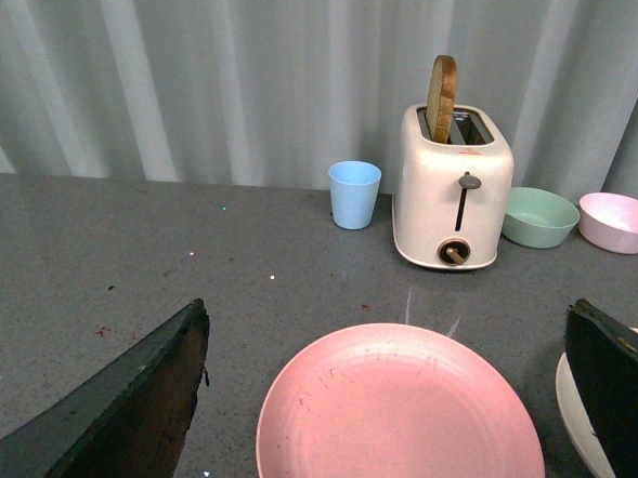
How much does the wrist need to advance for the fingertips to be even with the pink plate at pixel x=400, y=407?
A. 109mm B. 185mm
B.
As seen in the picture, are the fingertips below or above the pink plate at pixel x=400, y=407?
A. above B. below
A.
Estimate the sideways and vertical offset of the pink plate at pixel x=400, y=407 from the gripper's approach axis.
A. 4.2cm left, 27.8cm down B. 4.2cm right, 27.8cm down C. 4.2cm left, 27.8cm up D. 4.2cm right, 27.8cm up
B.
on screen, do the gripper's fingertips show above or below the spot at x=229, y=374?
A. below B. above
B.
